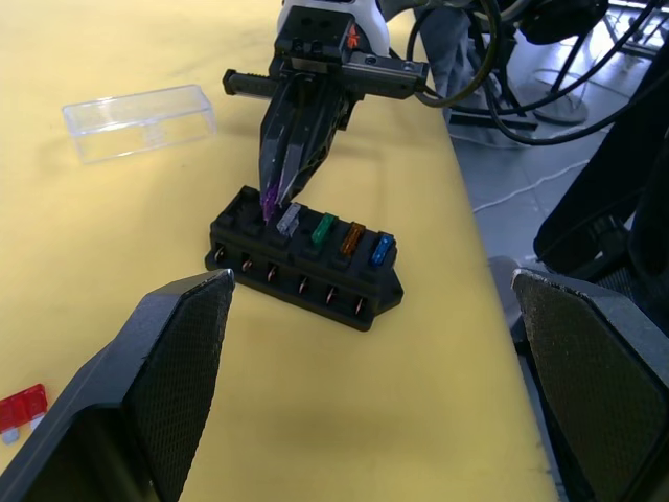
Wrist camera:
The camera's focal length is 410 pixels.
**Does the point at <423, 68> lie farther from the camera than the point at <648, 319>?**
yep

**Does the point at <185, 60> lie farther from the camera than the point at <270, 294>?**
yep

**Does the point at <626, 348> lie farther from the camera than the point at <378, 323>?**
nope

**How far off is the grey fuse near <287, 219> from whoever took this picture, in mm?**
204 millimetres

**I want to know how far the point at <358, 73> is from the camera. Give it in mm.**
214 millimetres

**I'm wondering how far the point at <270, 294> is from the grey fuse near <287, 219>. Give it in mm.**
42 millimetres

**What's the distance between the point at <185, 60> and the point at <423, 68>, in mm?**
237 millimetres

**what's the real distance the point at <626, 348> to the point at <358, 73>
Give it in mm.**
188 millimetres

